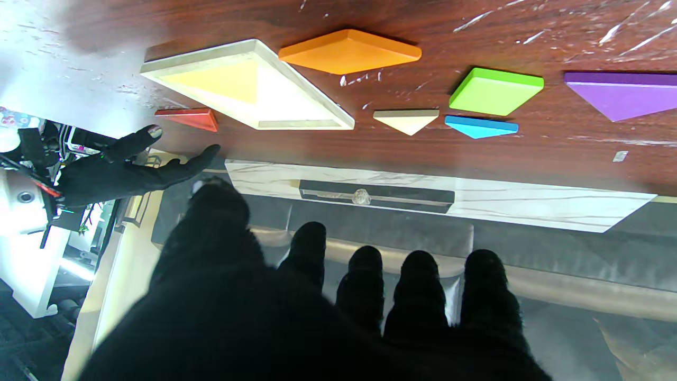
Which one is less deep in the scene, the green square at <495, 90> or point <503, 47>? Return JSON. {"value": "point <503, 47>"}
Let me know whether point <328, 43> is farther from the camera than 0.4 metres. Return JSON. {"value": false}
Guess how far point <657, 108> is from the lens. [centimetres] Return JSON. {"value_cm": 19.2}
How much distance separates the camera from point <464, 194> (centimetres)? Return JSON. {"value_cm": 56.3}
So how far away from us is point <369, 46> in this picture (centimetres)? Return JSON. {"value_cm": 17.9}
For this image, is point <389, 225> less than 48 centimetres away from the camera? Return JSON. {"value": false}
